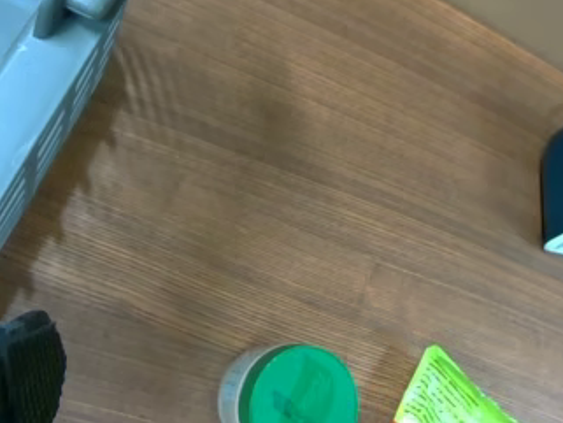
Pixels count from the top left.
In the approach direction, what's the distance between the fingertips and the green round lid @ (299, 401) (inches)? 6.0 inches
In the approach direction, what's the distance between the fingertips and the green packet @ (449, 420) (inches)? 8.3 inches
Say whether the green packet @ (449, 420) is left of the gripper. no
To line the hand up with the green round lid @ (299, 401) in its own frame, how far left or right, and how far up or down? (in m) 0.027 metres to the left, then 0.200 metres down
